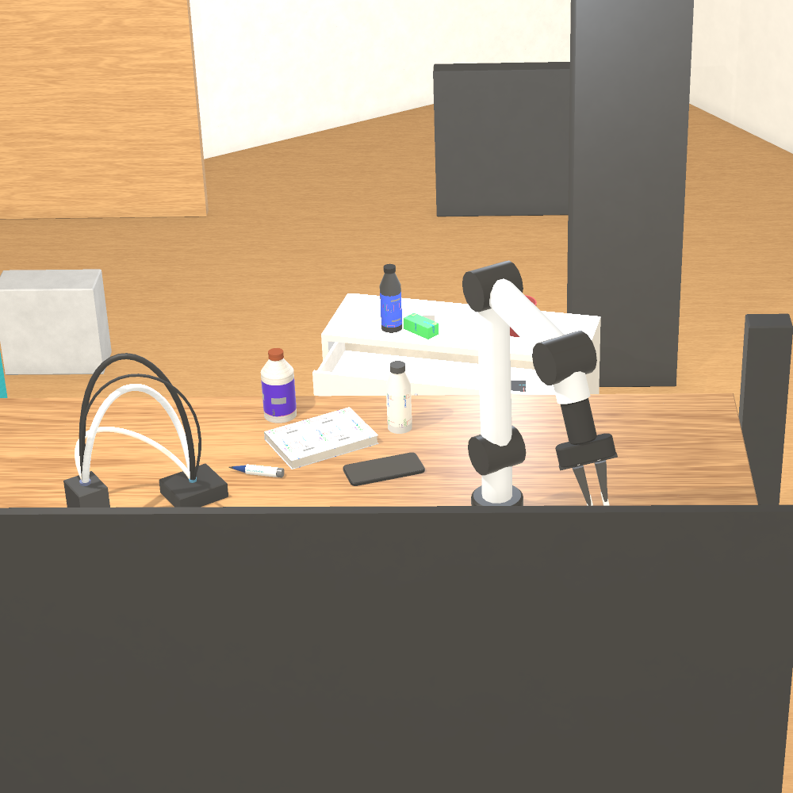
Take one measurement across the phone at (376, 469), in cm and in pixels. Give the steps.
Actual size ≈ 14.5 cm
Endpoints: (346, 476), (420, 461)
Size in pixels = √((420 - 346)² + (476 - 461)²) = 76 px
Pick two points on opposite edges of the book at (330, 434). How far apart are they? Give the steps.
Actual size ≈ 19.0 cm
Endpoints: (275, 451), (367, 424)
Size in pixels = √((367 - 275)² + (451 - 424)²) = 96 px
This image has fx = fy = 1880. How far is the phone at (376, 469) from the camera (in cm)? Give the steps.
Distance = focal length · actual size / size in pixels = 1880 · 14.5 / 76 = 358.7 cm
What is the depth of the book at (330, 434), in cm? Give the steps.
Distance = focal length · actual size / size in pixels = 1880 · 19.0 / 96 = 372.1 cm
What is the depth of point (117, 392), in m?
3.326
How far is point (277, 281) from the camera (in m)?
5.992
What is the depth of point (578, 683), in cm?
313.4
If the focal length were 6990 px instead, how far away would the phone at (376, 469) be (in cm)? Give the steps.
Distance = focal length · actual size / size in pixels = 6990 · 14.5 / 76 = 1333.6 cm
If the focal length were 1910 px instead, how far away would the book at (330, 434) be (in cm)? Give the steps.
Distance = focal length · actual size / size in pixels = 1910 · 19.0 / 96 = 378.0 cm
